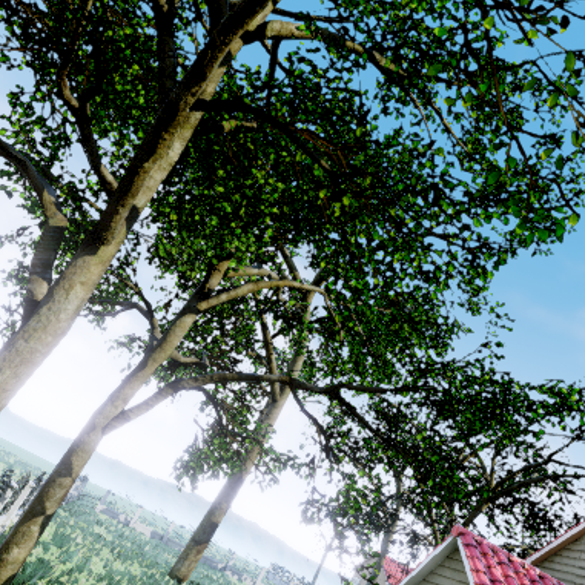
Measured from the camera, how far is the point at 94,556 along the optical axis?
22122mm

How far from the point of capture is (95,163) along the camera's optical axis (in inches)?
313

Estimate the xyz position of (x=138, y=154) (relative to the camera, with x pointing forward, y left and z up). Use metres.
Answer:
(7.33, 2.16, 1.94)

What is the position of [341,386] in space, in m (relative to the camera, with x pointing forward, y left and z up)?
(11.09, -1.16, -2.18)

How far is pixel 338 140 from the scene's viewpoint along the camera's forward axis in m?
12.0

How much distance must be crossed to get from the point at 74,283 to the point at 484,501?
30451mm

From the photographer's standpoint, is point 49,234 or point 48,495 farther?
point 48,495

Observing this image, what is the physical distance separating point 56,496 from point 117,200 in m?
6.71

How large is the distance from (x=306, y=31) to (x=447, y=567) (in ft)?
43.6

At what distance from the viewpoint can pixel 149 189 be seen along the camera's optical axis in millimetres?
8577

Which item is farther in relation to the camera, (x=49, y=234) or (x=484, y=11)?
(x=49, y=234)

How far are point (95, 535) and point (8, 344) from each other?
25282mm

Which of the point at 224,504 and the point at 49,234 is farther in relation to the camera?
the point at 224,504

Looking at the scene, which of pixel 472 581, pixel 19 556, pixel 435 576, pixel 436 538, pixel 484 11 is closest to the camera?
pixel 484 11

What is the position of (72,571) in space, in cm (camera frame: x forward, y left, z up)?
(1720, 767, -990)

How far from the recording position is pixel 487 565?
38.9ft

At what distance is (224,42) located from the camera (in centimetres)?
650

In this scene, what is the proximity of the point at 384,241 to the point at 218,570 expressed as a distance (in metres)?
45.7

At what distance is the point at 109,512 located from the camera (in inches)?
1741

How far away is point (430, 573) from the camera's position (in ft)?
43.2

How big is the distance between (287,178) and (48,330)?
5.70m

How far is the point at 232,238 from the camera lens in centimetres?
1043

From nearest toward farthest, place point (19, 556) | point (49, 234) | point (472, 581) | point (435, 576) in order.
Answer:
1. point (49, 234)
2. point (19, 556)
3. point (472, 581)
4. point (435, 576)
